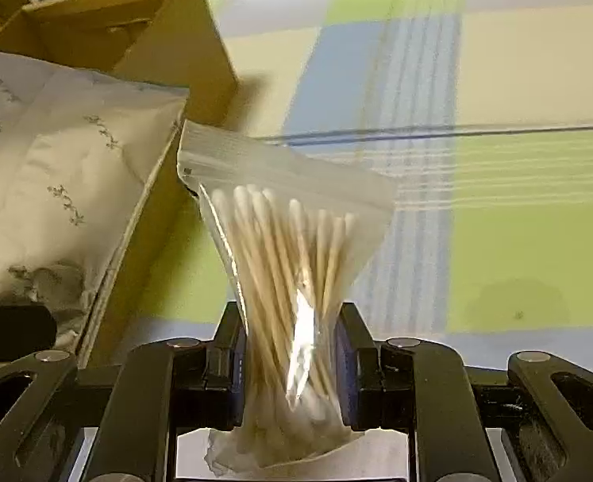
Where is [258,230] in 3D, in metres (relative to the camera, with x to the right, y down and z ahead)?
(-0.009, -0.002, 0.143)

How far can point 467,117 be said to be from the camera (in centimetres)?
44.6

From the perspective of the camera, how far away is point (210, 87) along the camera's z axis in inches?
19.75

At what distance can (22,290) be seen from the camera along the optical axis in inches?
6.86

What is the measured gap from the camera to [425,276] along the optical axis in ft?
1.211

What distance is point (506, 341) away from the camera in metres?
0.324

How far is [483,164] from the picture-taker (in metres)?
0.413

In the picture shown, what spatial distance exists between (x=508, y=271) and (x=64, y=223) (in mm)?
267

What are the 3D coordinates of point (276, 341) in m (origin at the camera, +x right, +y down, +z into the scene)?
(-0.004, 0.022, 0.130)

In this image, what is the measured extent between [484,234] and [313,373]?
27.9 cm

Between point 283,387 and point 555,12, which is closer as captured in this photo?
point 283,387

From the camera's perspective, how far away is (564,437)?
0.067m

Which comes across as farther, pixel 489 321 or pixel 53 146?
pixel 489 321

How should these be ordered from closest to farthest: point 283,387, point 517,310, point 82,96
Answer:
1. point 283,387
2. point 82,96
3. point 517,310

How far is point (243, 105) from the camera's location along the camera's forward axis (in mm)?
535

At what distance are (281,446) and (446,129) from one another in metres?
0.368

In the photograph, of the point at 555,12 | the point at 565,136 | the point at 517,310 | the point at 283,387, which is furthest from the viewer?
the point at 555,12

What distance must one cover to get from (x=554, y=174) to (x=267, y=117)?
0.251 m

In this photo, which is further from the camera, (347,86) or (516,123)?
(347,86)

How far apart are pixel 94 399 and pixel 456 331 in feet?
0.922

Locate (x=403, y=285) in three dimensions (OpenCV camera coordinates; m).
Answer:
(0.067, 0.028, 0.369)

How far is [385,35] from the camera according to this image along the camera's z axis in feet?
1.793

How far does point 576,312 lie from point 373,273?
132mm
